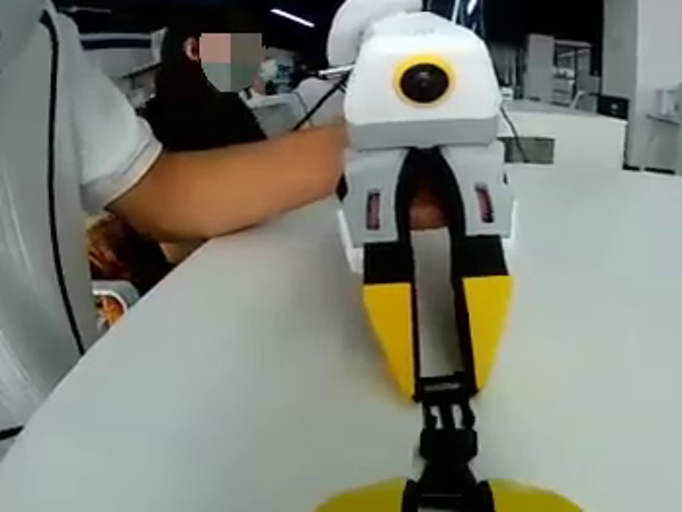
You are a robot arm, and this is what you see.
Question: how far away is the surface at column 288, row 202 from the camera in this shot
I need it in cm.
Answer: About 38.1 cm

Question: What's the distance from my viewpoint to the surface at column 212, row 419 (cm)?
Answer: About 17.5 cm

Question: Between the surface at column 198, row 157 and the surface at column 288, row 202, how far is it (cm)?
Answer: About 10.9 cm

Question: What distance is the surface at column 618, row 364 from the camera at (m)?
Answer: About 0.160 m

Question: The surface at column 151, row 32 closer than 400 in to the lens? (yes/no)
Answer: Yes

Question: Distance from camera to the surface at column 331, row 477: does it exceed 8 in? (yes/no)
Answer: No

